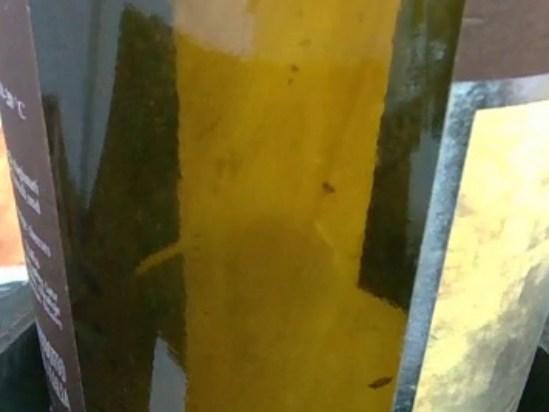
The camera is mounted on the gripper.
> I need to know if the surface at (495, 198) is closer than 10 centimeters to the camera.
Yes.
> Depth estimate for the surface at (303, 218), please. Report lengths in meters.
0.061 meters.
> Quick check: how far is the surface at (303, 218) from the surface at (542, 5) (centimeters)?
2.7 centimeters.
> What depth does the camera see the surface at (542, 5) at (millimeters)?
55 millimeters.
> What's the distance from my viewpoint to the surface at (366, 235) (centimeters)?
6.2 centimeters.
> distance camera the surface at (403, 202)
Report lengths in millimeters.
60 millimeters.
